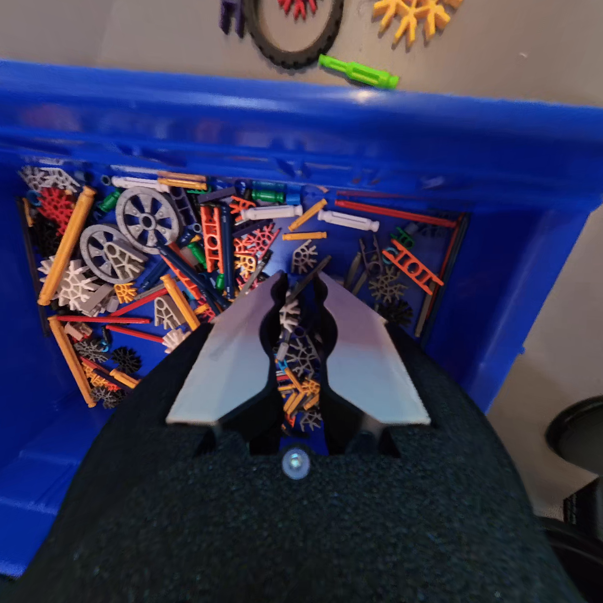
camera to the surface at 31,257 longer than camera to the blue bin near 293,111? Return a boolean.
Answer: True
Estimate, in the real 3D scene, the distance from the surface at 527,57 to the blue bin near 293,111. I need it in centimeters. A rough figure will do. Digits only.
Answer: 14
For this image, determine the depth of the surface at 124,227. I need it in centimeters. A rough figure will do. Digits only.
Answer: 15
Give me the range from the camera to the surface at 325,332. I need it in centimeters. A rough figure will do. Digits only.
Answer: 11
